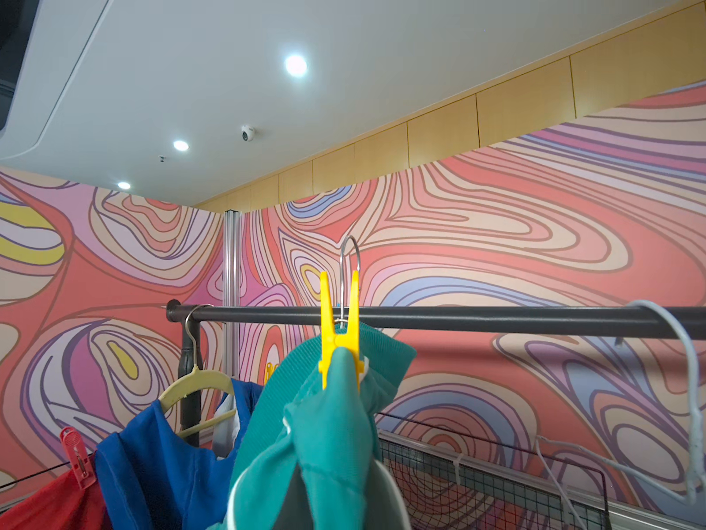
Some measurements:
Query: How far is the spot at pixel (73, 312) from me, looking through this camera?
a) 996 millimetres b) 552 millimetres
Result: b
Query: So how far is the spot at pixel (666, 487) from the spot at pixel (332, 233)?
a) 396 millimetres b) 967 millimetres c) 619 millimetres d) 1513 millimetres
Result: c
Query: Give me the depth of the spot at pixel (92, 37).
a) 1417 millimetres b) 2737 millimetres c) 733 millimetres
Result: a
Query: How much farther off is the spot at pixel (332, 233) than the spot at pixel (547, 132)?
a) 126 millimetres b) 223 millimetres c) 394 millimetres
Result: b
Query: How far is the spot at pixel (666, 487) from where the picture was taken?
a) 776 millimetres b) 191 millimetres c) 385 millimetres
Result: c
Query: Tell me the distance between the camera and the spot at pixel (433, 496).
a) 380 millimetres b) 533 millimetres
Result: b
Query: i need the depth for the spot at pixel (626, 450)
a) 1539 millimetres b) 405 millimetres c) 2998 millimetres d) 790 millimetres
Result: b
